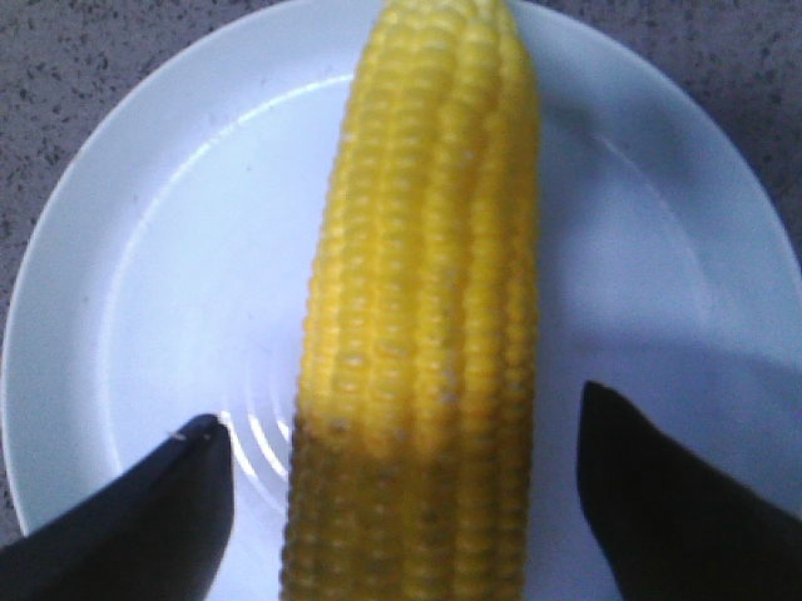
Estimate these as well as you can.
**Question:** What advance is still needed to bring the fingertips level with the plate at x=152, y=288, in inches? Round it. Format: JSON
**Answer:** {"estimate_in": 2}

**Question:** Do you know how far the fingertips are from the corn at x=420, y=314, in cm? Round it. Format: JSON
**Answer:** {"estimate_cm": 3}

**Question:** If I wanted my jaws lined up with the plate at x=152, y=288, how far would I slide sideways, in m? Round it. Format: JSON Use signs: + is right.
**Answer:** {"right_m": -0.07}

